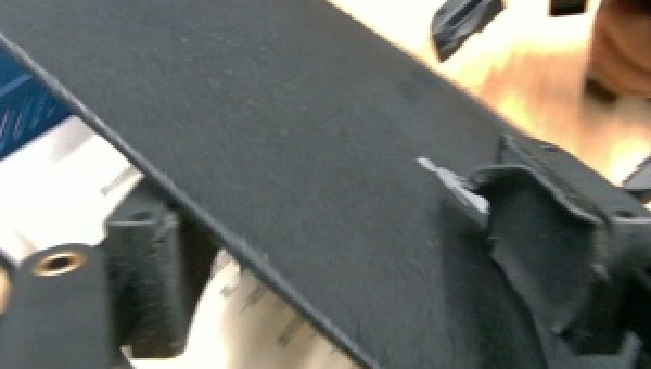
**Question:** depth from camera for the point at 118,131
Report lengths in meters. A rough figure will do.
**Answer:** Around 0.07 meters

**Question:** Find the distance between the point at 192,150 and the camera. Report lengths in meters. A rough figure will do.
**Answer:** Around 0.08 meters

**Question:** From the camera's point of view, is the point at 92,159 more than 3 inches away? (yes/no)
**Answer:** Yes

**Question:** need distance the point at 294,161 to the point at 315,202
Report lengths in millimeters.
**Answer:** Around 11 millimeters

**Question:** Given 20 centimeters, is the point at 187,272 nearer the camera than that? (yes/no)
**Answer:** Yes

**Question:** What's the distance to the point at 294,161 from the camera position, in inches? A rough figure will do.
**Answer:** Around 3 inches

